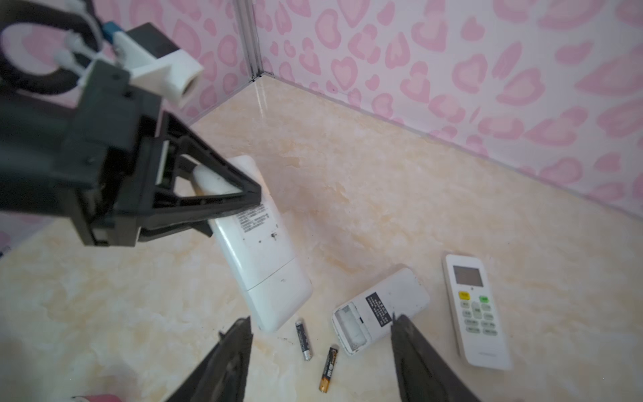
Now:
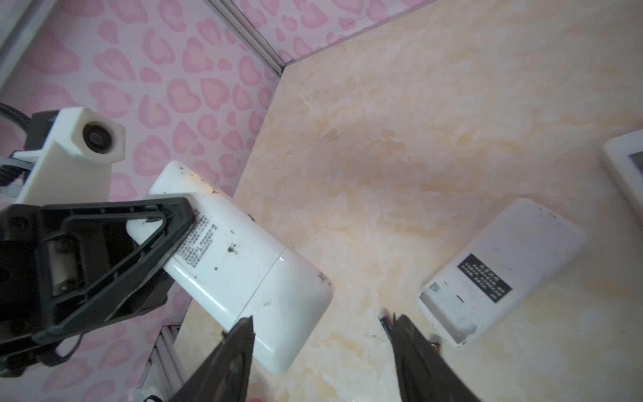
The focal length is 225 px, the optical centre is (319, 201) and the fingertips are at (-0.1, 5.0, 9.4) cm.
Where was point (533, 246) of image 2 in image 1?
[408, 297]
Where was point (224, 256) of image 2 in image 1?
[267, 237]
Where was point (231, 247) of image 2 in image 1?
[273, 234]
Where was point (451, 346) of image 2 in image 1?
[347, 352]
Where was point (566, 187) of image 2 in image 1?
[425, 271]
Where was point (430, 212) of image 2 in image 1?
[354, 256]
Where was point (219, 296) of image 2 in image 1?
[254, 261]
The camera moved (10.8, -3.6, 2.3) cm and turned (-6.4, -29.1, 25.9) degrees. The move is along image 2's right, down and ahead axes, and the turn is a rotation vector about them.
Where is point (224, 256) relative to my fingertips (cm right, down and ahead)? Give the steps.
Match in image 1: (267, 237)
Lens distortion: small
With the camera's turn undone = (267, 237) rotated by (6.4, 29.1, -25.9) degrees = (396, 206)
Parallax in x = 396 - 224 = 172 px
Pixels from centre = 396 - 319 = 77 px
Depth = (focal length × move right - pixels from centre × move ahead) / parallax = (225 × 10.8 - 77 × 2.3) / 172 = (2430 - 177.1) / 172 = 2252.9 / 172 = 13.1 cm
Right of the camera ≈ -5.5 cm
Down from the camera ≈ 3.0 cm
From the fingertips = (right, down, depth) - fingertips = (-5.5, 3.0, 13.1) - (-0.1, 5.0, 9.4) = (-5.4, -2.0, 3.7) cm
Would the fingertips close on that exact spot? no
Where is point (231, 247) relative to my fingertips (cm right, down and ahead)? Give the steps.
Match in image 1: (273, 234)
Lens distortion: small
With the camera's turn undone = (273, 234) rotated by (6.4, 29.1, -25.9) degrees = (400, 200)
Parallax in x = 400 - 231 = 169 px
Pixels from centre = 400 - 319 = 81 px
Depth = (focal length × move right - pixels from centre × move ahead) / parallax = (225 × 10.8 - 81 × 2.3) / 169 = (2430 - 186.3) / 169 = 2243.7 / 169 = 13.3 cm
Right of the camera ≈ -5.2 cm
Down from the camera ≈ 2.5 cm
From the fingertips = (right, down, depth) - fingertips = (-5.2, 2.5, 13.3) - (-0.1, 5.0, 9.4) = (-5.1, -2.5, 3.9) cm
Would the fingertips close on that exact spot? no
